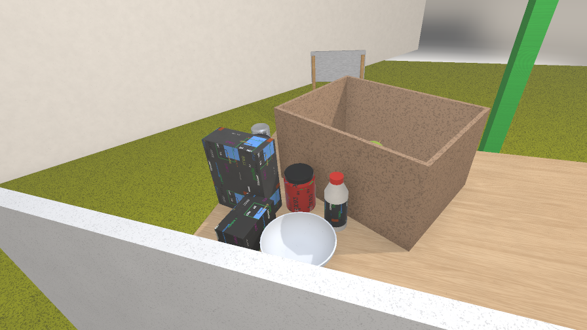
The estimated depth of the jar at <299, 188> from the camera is 687 mm.
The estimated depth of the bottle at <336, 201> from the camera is 634 mm.
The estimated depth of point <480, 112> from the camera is 678 mm.
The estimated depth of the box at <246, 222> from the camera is 616 mm.
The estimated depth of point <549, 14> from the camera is 1558 mm.
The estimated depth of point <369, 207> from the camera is 657 mm.
